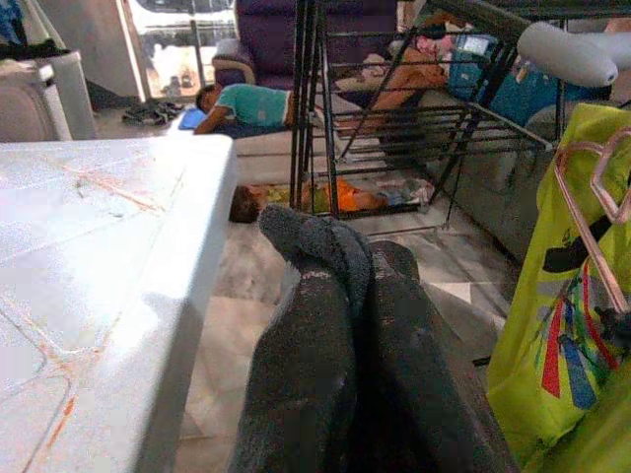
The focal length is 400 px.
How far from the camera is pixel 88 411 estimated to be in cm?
15.3

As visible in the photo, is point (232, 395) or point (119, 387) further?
point (232, 395)

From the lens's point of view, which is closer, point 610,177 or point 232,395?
point 610,177

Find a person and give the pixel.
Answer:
[246, 104]

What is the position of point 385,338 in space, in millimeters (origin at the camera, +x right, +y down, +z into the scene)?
(10, 16, 63)

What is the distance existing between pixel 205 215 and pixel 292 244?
0.216 meters

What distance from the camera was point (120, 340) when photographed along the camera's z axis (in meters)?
0.186

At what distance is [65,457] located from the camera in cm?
13.5

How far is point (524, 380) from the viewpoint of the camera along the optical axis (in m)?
0.428

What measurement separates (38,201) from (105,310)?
15.7 centimetres

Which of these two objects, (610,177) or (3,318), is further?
(610,177)

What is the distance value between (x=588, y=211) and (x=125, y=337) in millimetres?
376

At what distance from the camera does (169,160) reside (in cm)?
36.8

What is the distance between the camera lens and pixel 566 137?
379 mm

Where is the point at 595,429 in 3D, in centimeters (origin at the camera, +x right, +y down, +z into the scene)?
(25.8, 18.2, 37.6)

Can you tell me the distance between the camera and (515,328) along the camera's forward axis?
461 millimetres

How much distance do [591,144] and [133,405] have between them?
387mm

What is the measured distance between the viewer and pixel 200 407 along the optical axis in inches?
35.16
